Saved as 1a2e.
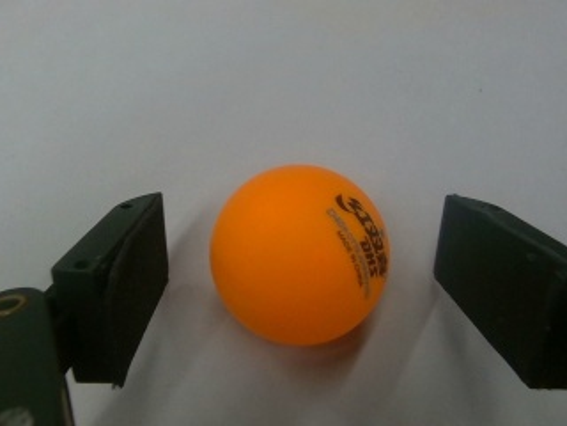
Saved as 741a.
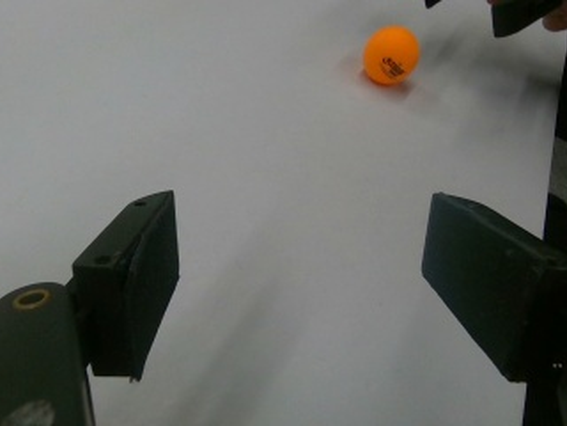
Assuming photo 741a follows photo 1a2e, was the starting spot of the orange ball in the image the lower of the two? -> Yes
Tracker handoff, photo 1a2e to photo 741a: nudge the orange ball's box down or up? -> Up
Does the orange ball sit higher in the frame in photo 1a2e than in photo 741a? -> No
